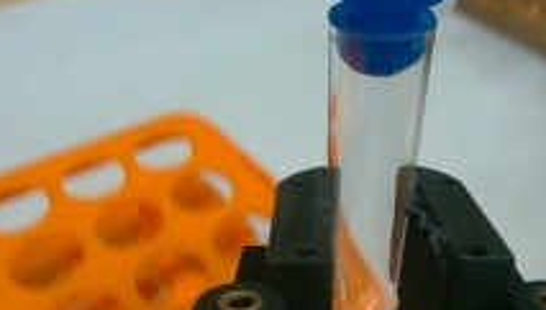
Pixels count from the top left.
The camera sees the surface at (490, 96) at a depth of 29.4 centimeters.
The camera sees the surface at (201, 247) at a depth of 14.6 centimeters.
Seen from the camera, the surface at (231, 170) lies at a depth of 17.0 centimeters.
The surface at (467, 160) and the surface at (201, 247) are 15.4 centimeters apart.
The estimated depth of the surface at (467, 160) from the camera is 25.3 centimeters.
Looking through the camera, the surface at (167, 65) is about 30.3 centimeters away.
